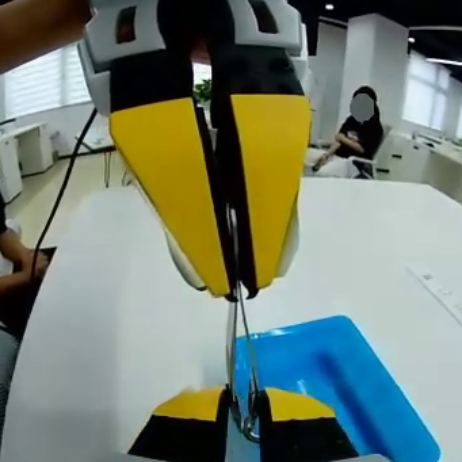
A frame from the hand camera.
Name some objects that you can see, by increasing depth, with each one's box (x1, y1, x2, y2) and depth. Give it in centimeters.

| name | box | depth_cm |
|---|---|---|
| gray mesh chair | [348, 125, 392, 180] | 204.3 |
| white cabinet | [387, 137, 431, 183] | 274.7 |
| white cabinet | [14, 125, 54, 176] | 296.9 |

